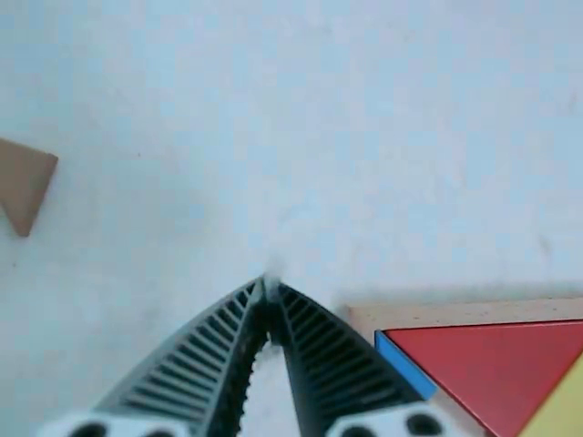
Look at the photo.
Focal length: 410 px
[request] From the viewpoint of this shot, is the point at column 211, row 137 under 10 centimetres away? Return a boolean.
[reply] False
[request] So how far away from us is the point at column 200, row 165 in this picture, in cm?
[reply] 17.5 centimetres.
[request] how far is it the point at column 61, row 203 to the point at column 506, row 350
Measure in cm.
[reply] 19.4 centimetres.
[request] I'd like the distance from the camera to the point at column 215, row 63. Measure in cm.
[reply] 18.0 centimetres.
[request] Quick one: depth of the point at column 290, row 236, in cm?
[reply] 17.6 centimetres.
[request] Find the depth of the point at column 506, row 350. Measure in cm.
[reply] 17.2 centimetres.
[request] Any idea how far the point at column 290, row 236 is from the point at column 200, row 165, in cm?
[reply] 4.9 centimetres.
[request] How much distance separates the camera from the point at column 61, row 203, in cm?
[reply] 16.9 centimetres.
